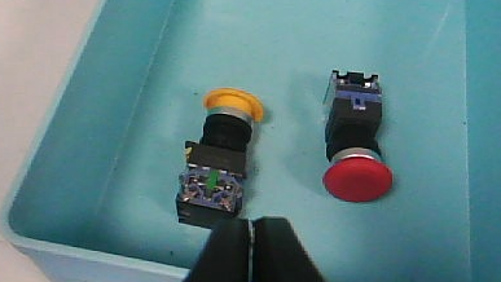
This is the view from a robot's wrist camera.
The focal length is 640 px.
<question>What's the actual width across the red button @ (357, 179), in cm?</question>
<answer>The red button @ (357, 179) is approximately 3.7 cm in width.</answer>
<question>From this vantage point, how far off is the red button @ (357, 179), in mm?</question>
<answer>The estimated depth of the red button @ (357, 179) from the camera is 356 mm.</answer>
